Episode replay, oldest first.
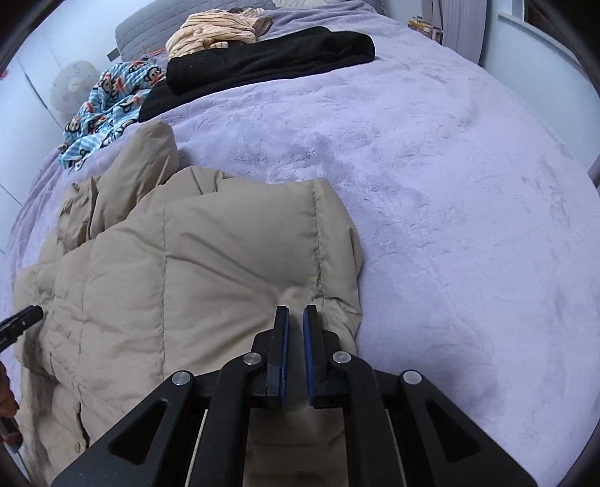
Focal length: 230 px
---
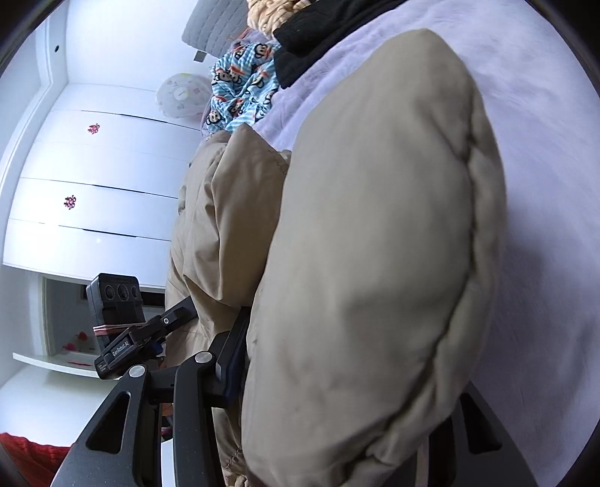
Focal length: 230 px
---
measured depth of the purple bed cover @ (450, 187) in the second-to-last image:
6.3 inches
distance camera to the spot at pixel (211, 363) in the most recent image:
2.9 inches
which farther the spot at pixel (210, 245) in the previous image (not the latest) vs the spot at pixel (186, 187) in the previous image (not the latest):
the spot at pixel (186, 187) in the previous image (not the latest)
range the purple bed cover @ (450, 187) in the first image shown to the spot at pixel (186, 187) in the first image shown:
8.8 inches
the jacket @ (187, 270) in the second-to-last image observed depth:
4.6 inches
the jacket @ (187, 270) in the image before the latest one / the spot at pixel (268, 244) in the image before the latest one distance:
1.9 inches
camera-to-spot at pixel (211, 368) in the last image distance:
2.9 inches
